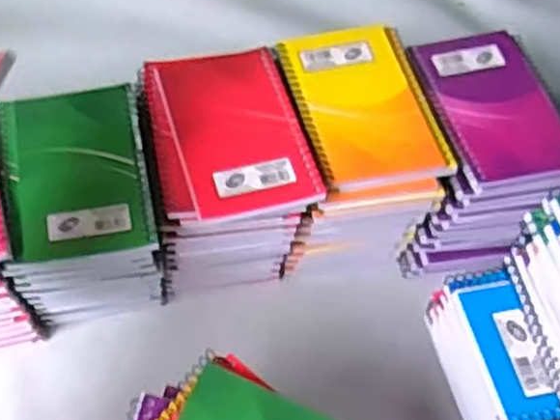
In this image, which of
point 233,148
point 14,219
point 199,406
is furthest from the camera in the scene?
point 233,148

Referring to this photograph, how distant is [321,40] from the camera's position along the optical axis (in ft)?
1.803

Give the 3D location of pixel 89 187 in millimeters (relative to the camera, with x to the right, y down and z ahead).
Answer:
(-120, -14, 456)

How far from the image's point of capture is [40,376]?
508 millimetres

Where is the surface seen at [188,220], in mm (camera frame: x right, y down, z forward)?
(-57, 7, 460)

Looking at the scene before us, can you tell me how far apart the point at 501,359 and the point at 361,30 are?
262mm

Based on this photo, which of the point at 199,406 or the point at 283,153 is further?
the point at 283,153

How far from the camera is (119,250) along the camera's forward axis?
17.41 inches

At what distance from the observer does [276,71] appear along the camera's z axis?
523 millimetres

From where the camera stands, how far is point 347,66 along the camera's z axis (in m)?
0.540

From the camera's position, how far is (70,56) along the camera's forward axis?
0.674m

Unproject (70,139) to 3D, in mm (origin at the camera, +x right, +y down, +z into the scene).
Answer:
(-136, -46, 475)

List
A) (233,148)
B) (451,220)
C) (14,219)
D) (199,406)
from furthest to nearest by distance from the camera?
(451,220) > (233,148) > (14,219) > (199,406)

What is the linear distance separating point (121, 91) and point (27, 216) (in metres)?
0.114

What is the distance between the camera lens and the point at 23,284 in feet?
1.485

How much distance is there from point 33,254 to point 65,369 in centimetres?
12.4

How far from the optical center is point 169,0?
0.716m

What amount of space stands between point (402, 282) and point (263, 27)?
28.8 centimetres

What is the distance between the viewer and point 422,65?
561 mm

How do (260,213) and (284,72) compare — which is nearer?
(260,213)

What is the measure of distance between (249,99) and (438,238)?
169mm

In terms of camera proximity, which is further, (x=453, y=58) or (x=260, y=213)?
(x=453, y=58)

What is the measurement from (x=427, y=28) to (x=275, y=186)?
0.327 metres
